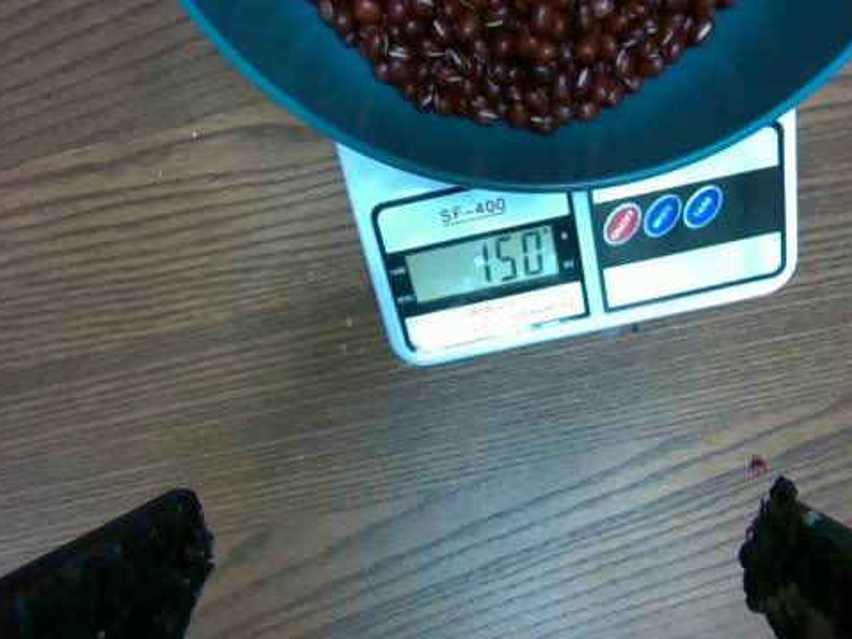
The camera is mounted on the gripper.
Relative to the gripper, how far over to the left or right is the blue bowl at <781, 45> (mm)? A rough figure will do. Tell me briefly.
Answer: 69 mm to the right.
Relative to the gripper, how far over to the left or right is the display at <510, 258> (mm)? A rough figure will do. Tell me briefly.
Answer: 7 mm to the right.
Estimate the camera's range to the blue bowl. Report lengths in mm. A rough figure will do. Tell me briefly.
Answer: I'd say 133 mm.
the depth at the display at <510, 258> (mm)? A rough figure will do. Tell me briefly.
Answer: 205 mm.
Report the blue bowl's offset above or below the gripper's aim line in the tool frame. Report lengths in mm. A rough figure will do. Tell me briefly.
Answer: A correction of 71 mm up.
